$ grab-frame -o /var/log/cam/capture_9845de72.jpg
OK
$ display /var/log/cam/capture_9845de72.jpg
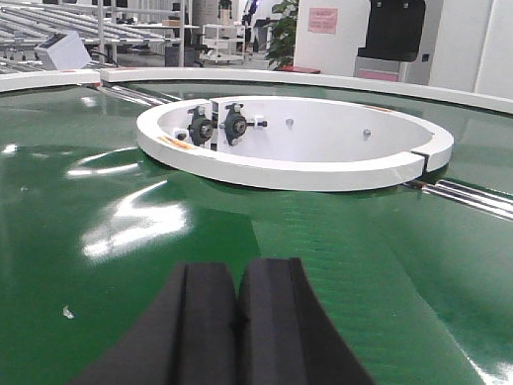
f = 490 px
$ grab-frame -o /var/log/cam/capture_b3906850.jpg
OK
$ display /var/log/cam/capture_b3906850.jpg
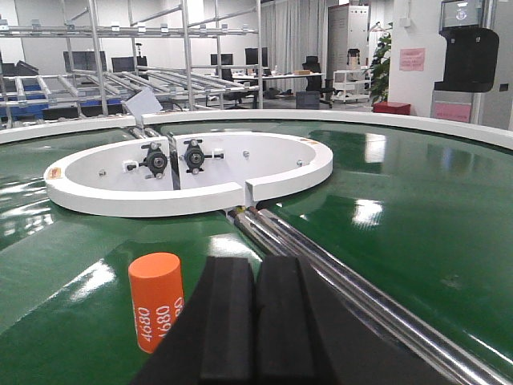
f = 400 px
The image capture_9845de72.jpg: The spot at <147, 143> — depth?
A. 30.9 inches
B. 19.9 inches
A. 30.9 inches
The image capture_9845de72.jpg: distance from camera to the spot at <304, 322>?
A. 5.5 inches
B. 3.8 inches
B. 3.8 inches
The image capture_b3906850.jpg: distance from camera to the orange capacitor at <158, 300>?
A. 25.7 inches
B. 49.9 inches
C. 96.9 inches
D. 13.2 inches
D. 13.2 inches
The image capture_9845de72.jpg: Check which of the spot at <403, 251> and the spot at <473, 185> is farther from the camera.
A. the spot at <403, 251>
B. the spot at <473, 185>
B. the spot at <473, 185>
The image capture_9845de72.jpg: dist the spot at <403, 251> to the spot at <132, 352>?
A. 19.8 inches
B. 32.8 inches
A. 19.8 inches
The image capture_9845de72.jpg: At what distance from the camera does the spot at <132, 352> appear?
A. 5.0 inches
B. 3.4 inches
B. 3.4 inches
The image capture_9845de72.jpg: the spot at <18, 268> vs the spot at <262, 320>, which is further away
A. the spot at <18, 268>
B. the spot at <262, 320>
A. the spot at <18, 268>
